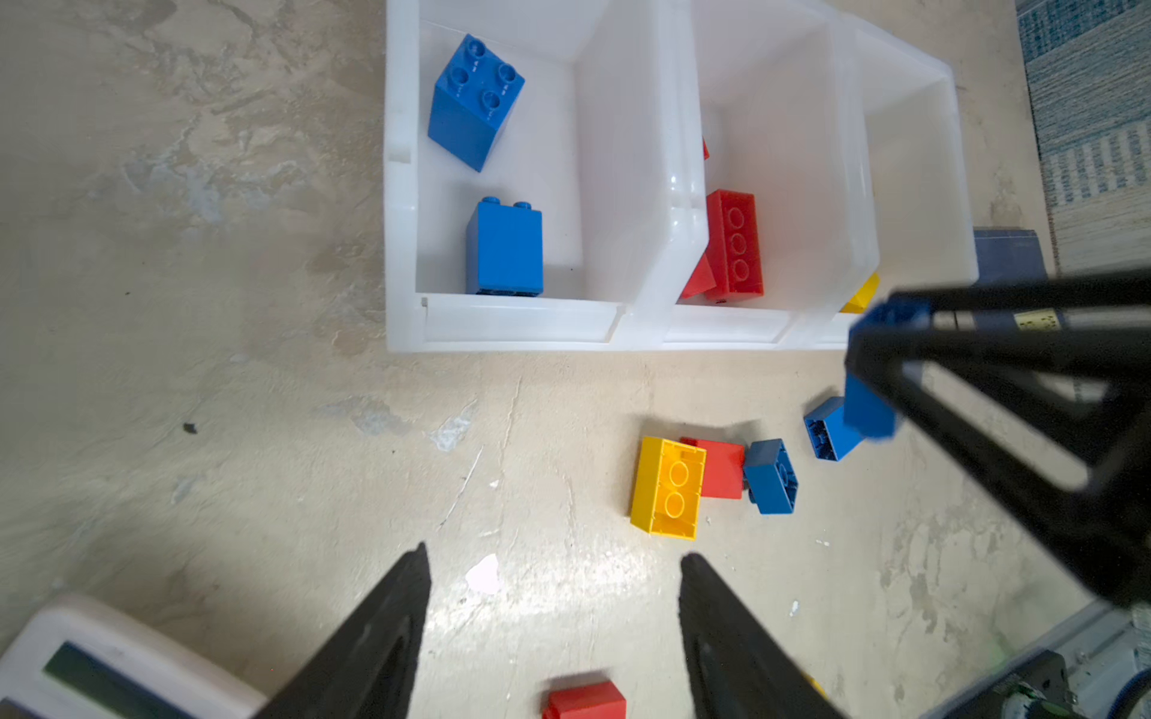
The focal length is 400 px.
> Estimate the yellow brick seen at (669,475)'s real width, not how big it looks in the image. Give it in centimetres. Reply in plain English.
The width of the yellow brick seen at (669,475) is 3.7 centimetres.
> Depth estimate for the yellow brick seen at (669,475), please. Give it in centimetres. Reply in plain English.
The distance from the camera to the yellow brick seen at (669,475) is 22.9 centimetres.
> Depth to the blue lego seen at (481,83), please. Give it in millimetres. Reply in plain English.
The blue lego seen at (481,83) sits 187 millimetres from the camera.
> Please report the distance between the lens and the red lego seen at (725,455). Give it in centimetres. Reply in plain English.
The camera is separated from the red lego seen at (725,455) by 25.3 centimetres.
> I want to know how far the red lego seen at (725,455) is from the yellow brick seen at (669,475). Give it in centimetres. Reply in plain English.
distance from the red lego seen at (725,455) to the yellow brick seen at (669,475) is roughly 4.9 centimetres
